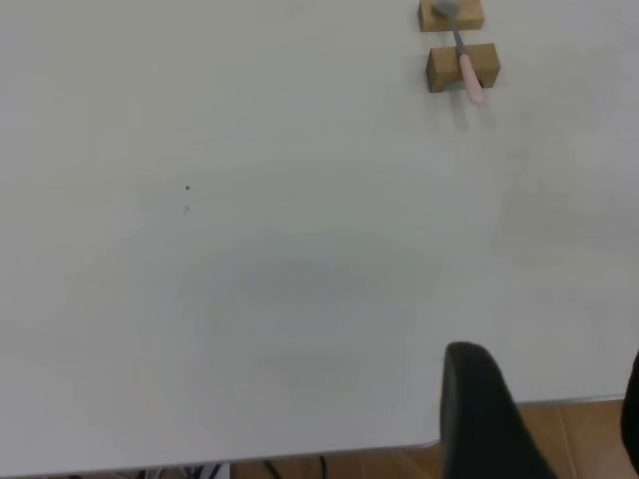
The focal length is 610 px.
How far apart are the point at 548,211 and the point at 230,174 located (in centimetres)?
28.0

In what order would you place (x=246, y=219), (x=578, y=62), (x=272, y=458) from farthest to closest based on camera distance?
(x=578, y=62), (x=246, y=219), (x=272, y=458)

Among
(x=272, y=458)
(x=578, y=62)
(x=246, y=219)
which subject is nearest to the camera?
(x=272, y=458)

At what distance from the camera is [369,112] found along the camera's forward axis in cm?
57.6

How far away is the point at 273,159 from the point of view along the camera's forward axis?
0.556 m

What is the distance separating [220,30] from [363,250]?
0.927ft

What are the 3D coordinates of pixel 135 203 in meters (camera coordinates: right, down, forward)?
(-0.167, -0.038, 0.538)

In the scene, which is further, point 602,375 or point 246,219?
point 246,219

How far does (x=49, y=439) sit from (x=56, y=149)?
10.18 inches

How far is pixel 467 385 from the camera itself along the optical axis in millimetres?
107

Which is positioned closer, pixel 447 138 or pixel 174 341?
pixel 174 341

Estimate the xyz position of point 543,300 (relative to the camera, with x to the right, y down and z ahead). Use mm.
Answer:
(175, 44, 494)

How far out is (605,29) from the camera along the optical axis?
2.019 feet

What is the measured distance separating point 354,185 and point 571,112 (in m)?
0.216

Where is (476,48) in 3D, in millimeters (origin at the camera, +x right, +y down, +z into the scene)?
(139, -183, 568)

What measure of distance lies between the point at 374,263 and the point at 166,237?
17.9 cm

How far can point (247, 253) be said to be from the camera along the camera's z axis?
1.691 ft

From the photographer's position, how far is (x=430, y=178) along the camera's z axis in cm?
54.5

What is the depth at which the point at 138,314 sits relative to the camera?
49.4 centimetres

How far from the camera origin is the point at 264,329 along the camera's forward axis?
0.487 metres

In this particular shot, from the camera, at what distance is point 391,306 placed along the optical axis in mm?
494

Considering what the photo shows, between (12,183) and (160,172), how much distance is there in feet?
0.425

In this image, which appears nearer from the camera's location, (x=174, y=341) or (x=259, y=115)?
(x=174, y=341)
